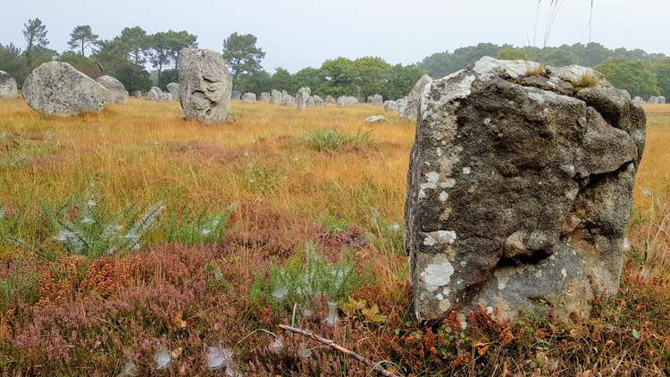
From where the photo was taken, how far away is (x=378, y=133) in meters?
12.5

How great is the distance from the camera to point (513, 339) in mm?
2205

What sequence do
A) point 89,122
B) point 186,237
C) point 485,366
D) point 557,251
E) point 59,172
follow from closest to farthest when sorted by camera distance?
point 485,366
point 557,251
point 186,237
point 59,172
point 89,122

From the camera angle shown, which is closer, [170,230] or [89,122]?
[170,230]

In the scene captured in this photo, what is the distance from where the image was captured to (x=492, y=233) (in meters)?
2.27

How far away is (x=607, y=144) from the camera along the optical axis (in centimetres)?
242

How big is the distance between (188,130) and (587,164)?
427 inches

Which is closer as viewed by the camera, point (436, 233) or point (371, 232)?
point (436, 233)

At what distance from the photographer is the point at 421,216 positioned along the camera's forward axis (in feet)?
7.48

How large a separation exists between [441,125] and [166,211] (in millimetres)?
3375

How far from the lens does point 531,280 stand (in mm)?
2412

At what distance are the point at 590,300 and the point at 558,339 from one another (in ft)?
1.15

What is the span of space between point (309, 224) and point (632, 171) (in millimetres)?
2747

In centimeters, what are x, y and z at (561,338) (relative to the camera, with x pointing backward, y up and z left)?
(-230, -80, -122)

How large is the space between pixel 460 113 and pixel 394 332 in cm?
124

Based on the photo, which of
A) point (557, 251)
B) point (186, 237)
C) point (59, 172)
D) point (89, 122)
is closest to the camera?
point (557, 251)

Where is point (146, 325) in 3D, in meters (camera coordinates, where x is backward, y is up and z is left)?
(-2.43, -0.78, 1.06)

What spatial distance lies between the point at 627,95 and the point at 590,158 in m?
0.59

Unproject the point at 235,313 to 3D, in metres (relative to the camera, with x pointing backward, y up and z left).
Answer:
(-2.47, -0.72, 0.57)

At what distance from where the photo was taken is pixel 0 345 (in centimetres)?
213

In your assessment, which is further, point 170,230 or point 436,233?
point 170,230

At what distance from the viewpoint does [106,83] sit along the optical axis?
30.2 metres

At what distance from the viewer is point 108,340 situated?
225cm
